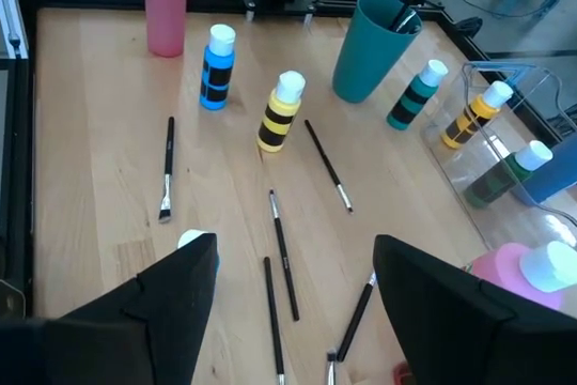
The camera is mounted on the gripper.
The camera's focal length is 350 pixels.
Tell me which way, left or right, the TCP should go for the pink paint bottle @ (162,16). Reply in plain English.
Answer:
The pink paint bottle @ (162,16)? left.
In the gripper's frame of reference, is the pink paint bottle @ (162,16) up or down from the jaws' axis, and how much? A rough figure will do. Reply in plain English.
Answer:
Jog 11 centimeters up.
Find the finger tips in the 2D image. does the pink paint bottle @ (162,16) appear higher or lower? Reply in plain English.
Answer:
The pink paint bottle @ (162,16) is higher in the 2D image.
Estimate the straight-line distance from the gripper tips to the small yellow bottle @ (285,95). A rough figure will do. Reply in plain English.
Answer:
27 centimeters.
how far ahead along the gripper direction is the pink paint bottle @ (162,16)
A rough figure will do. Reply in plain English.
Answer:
38 centimeters forward.
